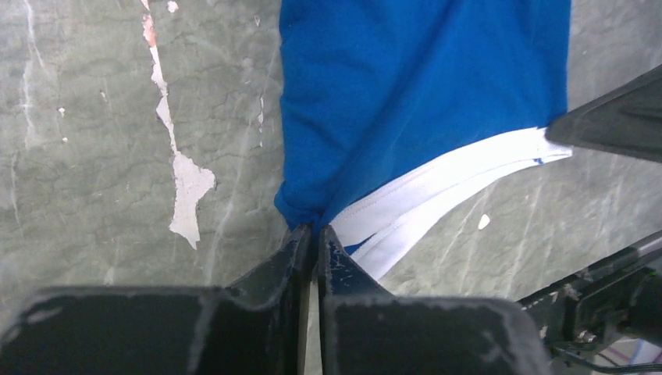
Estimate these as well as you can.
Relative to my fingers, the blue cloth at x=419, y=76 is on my right.
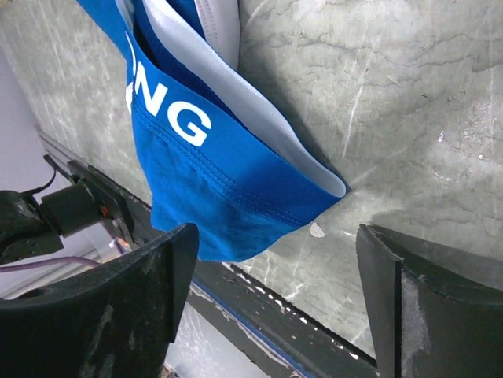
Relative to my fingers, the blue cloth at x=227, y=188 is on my left.
